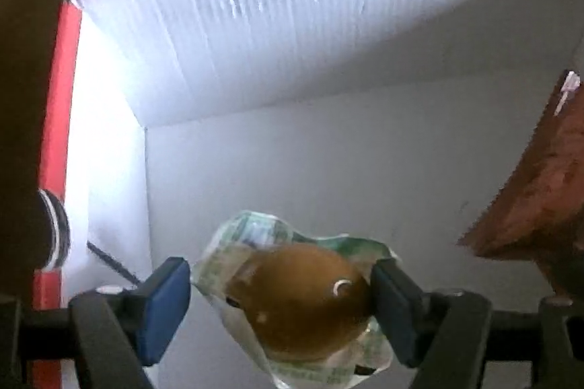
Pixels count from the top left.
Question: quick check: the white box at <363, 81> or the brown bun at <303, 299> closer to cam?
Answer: brown bun

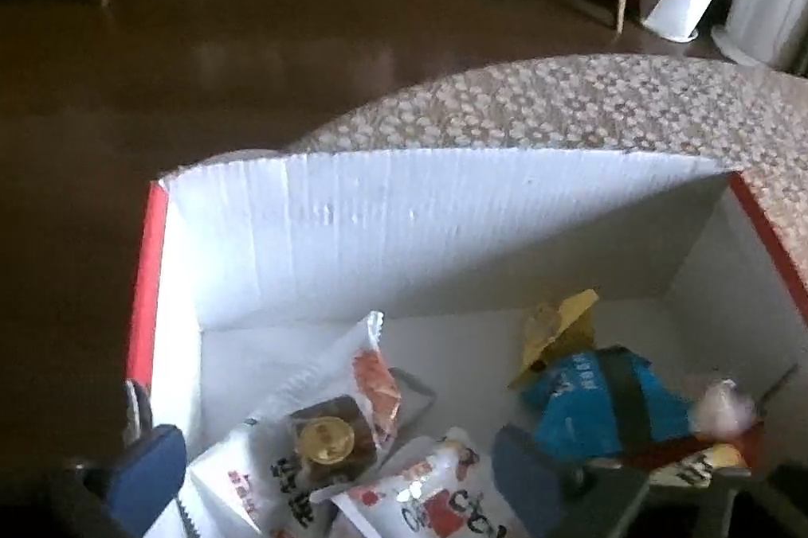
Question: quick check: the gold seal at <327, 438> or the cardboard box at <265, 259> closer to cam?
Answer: gold seal

